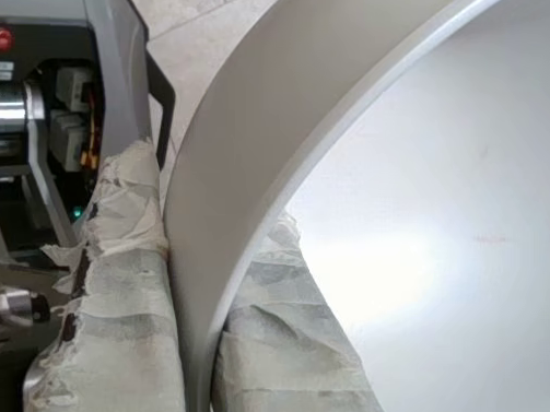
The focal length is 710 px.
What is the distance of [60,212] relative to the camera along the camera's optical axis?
2.917 ft

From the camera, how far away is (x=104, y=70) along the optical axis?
3.153 feet

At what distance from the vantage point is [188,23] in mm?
1303

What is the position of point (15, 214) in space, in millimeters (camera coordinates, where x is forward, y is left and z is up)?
(927, 356, -12)

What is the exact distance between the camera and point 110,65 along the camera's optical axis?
0.962 meters

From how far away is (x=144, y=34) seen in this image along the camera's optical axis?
999mm

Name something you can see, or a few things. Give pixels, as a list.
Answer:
- dish (514,196)

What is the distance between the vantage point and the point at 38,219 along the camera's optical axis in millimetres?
902

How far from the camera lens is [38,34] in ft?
2.928

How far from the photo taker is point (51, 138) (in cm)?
102.8
